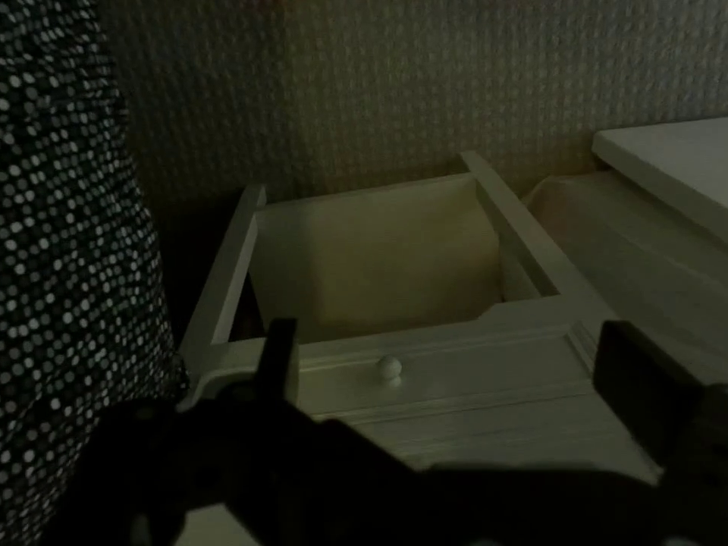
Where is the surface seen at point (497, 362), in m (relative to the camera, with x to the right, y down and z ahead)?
(0.096, 0.065, 0.409)

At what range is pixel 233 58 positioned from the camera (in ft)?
2.50

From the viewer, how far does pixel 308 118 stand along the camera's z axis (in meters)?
0.81

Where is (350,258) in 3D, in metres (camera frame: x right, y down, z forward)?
(-0.019, -0.020, 0.782)

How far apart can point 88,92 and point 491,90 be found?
0.64 m

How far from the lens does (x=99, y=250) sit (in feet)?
0.96

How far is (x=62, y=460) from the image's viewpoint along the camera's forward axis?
273 millimetres

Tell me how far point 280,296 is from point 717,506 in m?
0.75

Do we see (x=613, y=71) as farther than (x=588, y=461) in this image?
Yes

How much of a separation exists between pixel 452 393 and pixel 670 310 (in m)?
0.30

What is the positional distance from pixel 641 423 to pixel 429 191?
2.069ft

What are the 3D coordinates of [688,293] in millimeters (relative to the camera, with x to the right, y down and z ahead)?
(315, 20, 558)

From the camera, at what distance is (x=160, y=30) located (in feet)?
2.43

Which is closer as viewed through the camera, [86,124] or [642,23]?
[86,124]

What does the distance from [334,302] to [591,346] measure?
457 mm

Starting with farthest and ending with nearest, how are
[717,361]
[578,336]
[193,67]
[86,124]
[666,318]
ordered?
[193,67] > [666,318] > [717,361] > [578,336] > [86,124]

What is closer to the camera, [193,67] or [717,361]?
[717,361]

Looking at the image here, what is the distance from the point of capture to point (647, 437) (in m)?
0.14

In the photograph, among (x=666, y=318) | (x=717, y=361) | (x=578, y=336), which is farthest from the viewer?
(x=666, y=318)

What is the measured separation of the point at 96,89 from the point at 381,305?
57.6cm

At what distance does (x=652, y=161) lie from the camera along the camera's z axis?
2.294 feet

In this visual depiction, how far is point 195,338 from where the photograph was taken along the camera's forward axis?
1.595 feet

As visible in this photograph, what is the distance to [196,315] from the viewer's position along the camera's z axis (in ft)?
1.72
